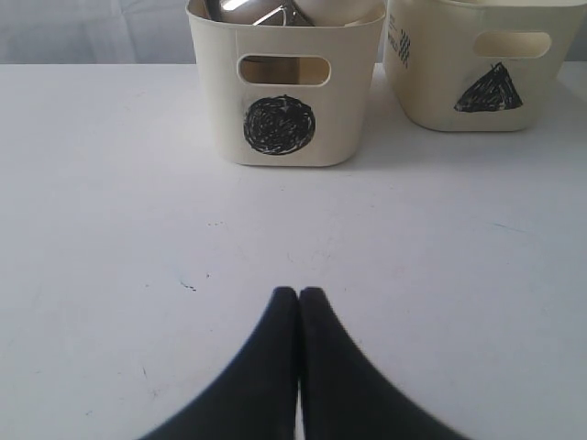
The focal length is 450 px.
pixel (540, 179) camera distance ... 0.454 m.
depth reading for pixel (581, 247) ... 0.373 m.
pixel (190, 267) distance from lens ... 0.343 m.
pixel (89, 334) farther than pixel (455, 424) by ... 0.043 m.
pixel (531, 425) depth ... 0.250 m.
depth at pixel (127, 293) ... 0.320 m.
distance between pixel (531, 425) and pixel (455, 424) ... 0.042 m.
